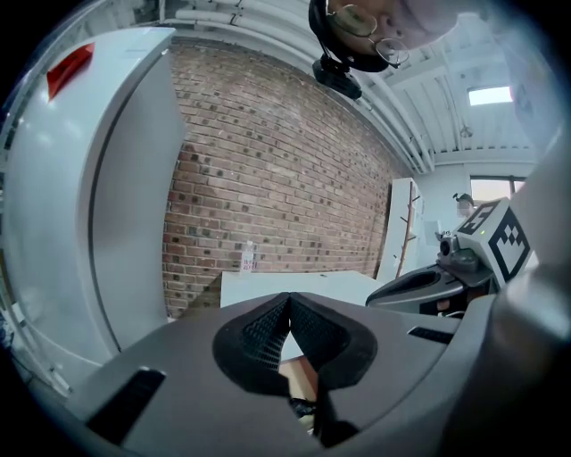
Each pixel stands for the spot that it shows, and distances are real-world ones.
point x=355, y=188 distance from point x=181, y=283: 1.54 m.
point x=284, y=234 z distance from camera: 0.90 m.
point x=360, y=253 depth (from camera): 1.33 m.
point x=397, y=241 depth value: 1.35 m.
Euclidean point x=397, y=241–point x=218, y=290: 1.86 m.
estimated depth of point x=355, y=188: 1.17 m.
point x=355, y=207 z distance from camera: 1.20 m.
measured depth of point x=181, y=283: 0.64 m.
